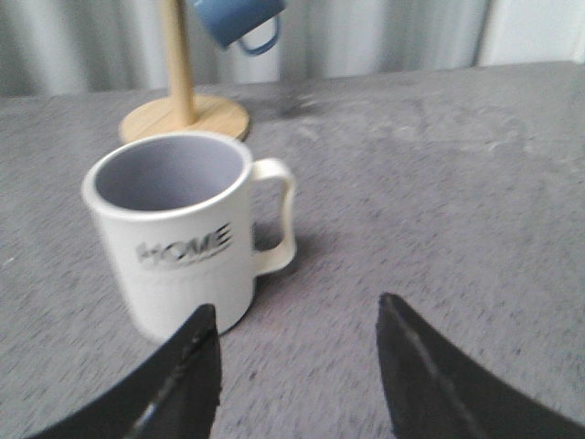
Operator: Please work out how wide the cup at x=167, y=198 is.
Robot: 105 millimetres
